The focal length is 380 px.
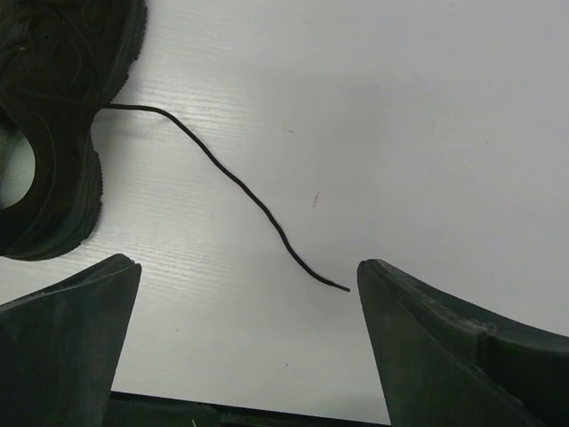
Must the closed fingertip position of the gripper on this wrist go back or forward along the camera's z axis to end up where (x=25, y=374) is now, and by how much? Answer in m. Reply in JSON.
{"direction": "back", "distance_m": 0.076}

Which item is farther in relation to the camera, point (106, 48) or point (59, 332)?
point (106, 48)

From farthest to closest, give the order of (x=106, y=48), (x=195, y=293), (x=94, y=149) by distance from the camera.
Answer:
(x=195, y=293), (x=94, y=149), (x=106, y=48)

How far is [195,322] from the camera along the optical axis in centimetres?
36.3

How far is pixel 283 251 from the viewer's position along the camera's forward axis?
1.204 feet

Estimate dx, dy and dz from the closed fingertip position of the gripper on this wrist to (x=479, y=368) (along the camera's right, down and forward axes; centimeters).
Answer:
(5.1, 1.1, -7.5)

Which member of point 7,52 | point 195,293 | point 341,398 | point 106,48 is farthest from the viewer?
point 341,398

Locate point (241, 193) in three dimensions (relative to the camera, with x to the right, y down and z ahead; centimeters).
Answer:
(-4.1, -1.9, 35.5)

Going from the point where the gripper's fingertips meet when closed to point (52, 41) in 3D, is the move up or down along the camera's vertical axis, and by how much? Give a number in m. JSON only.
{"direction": "up", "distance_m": 0.135}

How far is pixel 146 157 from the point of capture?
338mm

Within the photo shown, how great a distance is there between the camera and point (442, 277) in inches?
15.43

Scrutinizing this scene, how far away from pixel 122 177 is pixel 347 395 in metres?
0.31

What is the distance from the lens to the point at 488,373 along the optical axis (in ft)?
0.23

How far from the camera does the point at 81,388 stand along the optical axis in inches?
3.84

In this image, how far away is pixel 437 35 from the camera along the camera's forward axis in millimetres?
363

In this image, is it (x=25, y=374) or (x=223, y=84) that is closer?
(x=25, y=374)

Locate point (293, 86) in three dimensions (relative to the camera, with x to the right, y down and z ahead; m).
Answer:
(0.008, -0.115, 0.350)

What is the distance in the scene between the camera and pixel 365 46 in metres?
0.35

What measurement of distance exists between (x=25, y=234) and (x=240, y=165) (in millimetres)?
181

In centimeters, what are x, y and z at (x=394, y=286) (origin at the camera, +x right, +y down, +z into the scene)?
(3.2, 2.2, 11.5)

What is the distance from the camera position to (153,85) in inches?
13.09

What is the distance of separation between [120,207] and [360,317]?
0.25 meters

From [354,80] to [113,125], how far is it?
22.3 cm

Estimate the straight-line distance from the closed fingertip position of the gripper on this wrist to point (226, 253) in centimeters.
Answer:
21.6

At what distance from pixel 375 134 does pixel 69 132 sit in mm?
260

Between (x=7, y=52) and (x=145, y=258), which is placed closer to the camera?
(x=7, y=52)

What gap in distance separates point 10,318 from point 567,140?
0.47 meters
